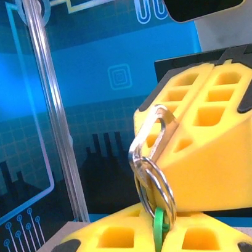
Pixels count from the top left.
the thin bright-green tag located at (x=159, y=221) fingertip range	23 millimeters.
